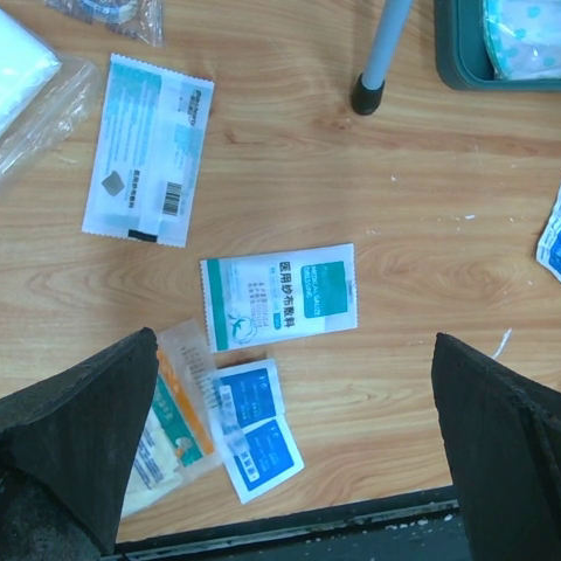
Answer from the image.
The forward distance from the fingertips along the approach axis to the dark green compartment tray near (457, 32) is 26.0 cm.
The sideways correction needed to align the end effector with the dark green compartment tray is 10.7 cm to the right.
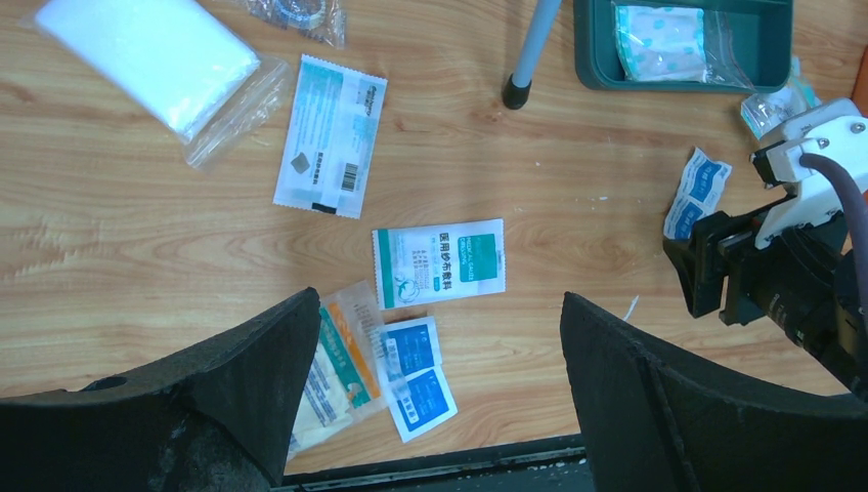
The forward distance from the fingertips along the approach axis to the dark green compartment tray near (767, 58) is 31.7 cm.
The sideways correction needed to align the end effector with the dark green compartment tray is 30.5 cm to the right.
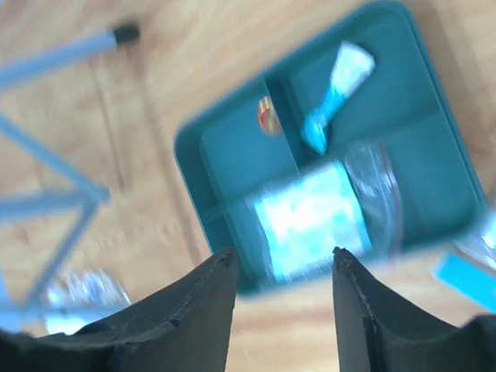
The forward distance from the fingertips along the approach axis to the dark green compartment tray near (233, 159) is 16.4 cm.
The sideways correction needed to align the end effector with the dark green compartment tray is 5.0 cm to the left.
